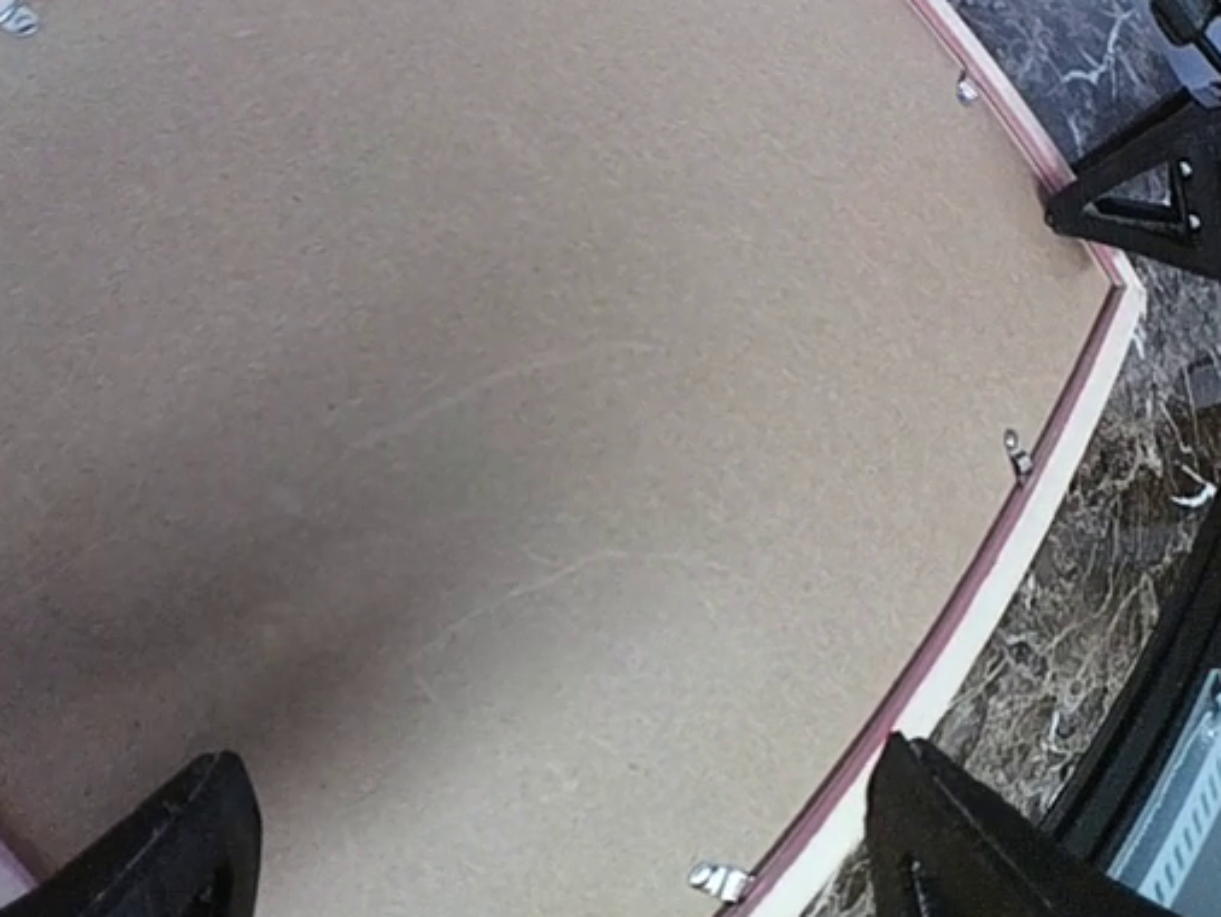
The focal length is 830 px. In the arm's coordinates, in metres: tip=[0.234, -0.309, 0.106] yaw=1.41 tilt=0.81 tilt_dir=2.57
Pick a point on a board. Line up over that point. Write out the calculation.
Board: at (447, 312)
Spot straight below the gripper: (417, 724)
Offset right in the picture ≈ 0.006 m
Offset up in the picture ≈ 0.093 m
Picture right, in the arm's axes = (cos(yaw), sin(yaw)) = (cos(1.41), sin(1.41)) = (0.160, 0.987)
Picture up, in the arm's axes = (-sin(yaw), cos(yaw)) = (-0.987, 0.160)
Move = offset right · picture right + offset up · picture up = 0.006 · (0.160, 0.987) + 0.093 · (-0.987, 0.160) = (-0.091, 0.021) m
New position = tip + move = (0.234, -0.309) + (-0.091, 0.021) = (0.143, -0.288) m
Length of the move = √((-0.091)² + 0.021²) = 0.093 m
Lined up already (within 0.02 m)? 0.093 ≥ 0.02, so no
